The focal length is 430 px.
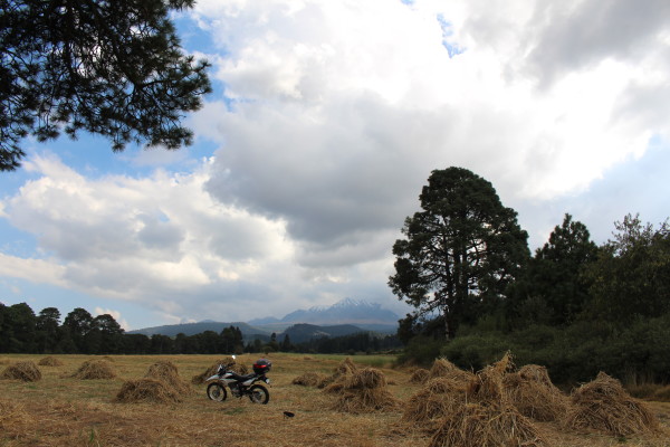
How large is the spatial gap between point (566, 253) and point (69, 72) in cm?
2498

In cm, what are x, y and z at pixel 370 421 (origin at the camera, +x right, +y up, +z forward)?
(69, -390, 841)

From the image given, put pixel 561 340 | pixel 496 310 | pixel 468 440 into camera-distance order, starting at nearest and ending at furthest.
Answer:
pixel 468 440
pixel 561 340
pixel 496 310

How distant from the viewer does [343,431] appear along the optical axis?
727cm

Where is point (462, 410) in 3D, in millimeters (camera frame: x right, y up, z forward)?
(1719, -2514, 5742)

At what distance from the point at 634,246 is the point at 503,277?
12.2 metres

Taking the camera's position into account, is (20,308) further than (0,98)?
Yes

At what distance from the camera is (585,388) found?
8016mm

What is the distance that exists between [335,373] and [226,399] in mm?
5629

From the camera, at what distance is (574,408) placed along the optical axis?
25.8ft

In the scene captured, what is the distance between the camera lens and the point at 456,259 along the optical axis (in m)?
30.9

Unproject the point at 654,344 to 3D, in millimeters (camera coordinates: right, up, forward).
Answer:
(9567, -3623, 12773)

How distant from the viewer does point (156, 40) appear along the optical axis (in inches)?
303

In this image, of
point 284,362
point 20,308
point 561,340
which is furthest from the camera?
point 20,308

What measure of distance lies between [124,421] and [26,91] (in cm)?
625

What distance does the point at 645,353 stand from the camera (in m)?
13.1

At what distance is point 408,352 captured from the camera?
31.8 meters

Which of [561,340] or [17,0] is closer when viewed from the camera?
[17,0]

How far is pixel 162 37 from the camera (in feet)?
25.3

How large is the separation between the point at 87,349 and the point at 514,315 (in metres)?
77.4

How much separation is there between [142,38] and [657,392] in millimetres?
15554

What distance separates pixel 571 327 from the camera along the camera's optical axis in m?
17.8

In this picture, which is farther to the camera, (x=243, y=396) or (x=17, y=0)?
(x=243, y=396)
